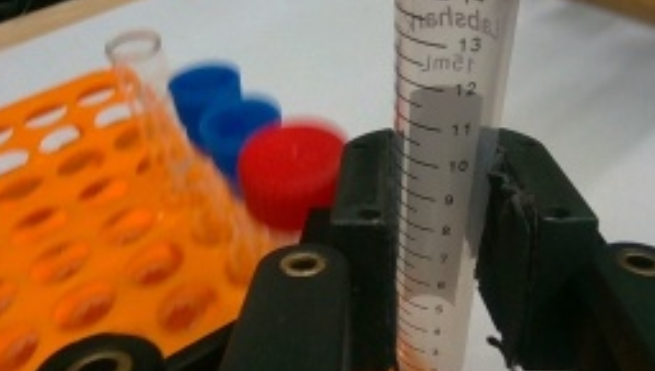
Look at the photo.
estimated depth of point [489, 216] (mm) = 85
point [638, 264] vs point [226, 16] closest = point [638, 264]
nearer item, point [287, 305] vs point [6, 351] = point [287, 305]
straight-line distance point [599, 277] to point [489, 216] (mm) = 21
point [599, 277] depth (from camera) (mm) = 66
